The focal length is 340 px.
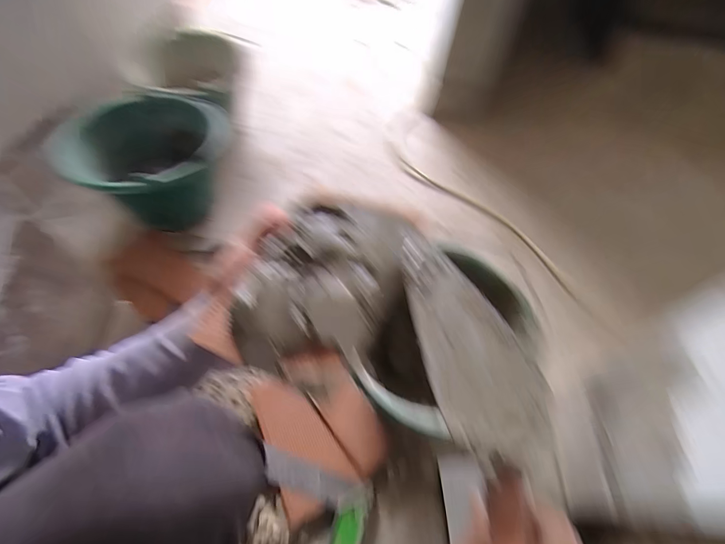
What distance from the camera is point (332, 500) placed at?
1.589 feet

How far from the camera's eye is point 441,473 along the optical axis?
517 mm

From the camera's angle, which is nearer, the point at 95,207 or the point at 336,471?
the point at 336,471

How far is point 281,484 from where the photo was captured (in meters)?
0.486

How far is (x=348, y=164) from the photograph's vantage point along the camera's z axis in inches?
33.97

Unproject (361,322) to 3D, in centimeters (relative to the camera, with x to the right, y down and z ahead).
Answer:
(-0.1, 4.0, 27.3)

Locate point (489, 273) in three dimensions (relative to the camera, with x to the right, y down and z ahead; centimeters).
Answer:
(18.3, 0.3, 49.7)

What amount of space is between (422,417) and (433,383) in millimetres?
191

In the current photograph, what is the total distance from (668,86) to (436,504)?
1625 millimetres

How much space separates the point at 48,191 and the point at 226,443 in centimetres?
69.3

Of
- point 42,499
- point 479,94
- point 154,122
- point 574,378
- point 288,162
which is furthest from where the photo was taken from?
point 479,94

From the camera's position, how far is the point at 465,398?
239 millimetres

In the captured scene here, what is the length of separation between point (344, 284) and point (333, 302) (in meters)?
0.019

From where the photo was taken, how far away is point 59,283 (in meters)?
0.396

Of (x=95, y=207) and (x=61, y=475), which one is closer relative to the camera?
(x=61, y=475)

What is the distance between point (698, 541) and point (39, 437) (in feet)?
1.957

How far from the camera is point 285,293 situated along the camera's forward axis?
0.274 m

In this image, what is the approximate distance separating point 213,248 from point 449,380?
1.871 feet

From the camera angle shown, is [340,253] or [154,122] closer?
[340,253]

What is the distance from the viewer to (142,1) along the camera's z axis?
771mm

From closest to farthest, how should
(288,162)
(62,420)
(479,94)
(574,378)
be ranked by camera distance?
(62,420) → (574,378) → (288,162) → (479,94)

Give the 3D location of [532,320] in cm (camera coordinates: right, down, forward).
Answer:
(23.8, 6.8, 48.2)

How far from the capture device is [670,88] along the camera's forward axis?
4.132 feet
